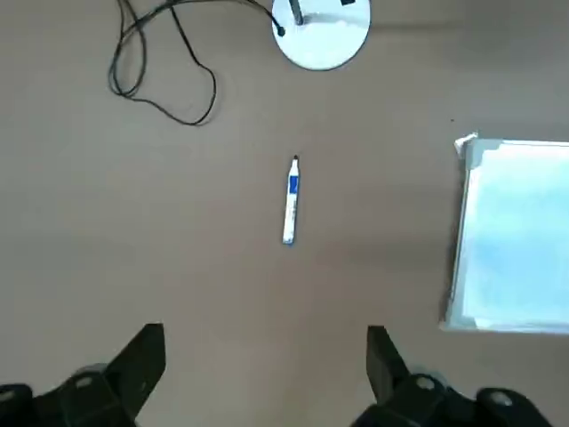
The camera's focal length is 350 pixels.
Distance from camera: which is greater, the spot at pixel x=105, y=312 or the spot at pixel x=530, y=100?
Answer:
spot at pixel x=105, y=312
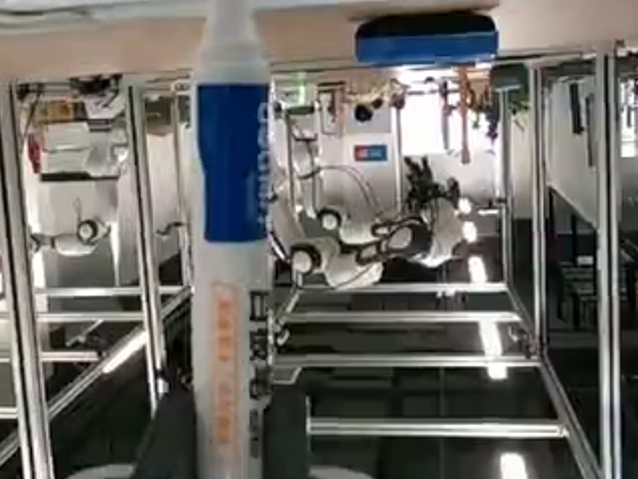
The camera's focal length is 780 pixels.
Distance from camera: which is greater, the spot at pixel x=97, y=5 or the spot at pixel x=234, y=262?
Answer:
spot at pixel x=97, y=5
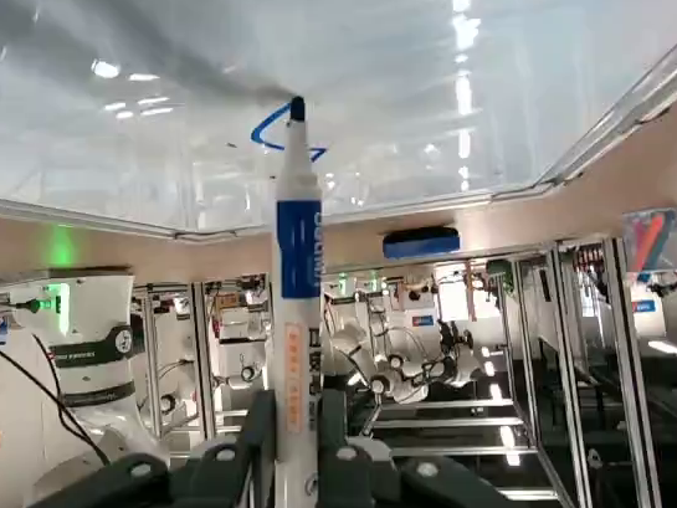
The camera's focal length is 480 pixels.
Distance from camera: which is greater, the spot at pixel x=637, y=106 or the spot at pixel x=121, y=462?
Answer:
spot at pixel x=637, y=106
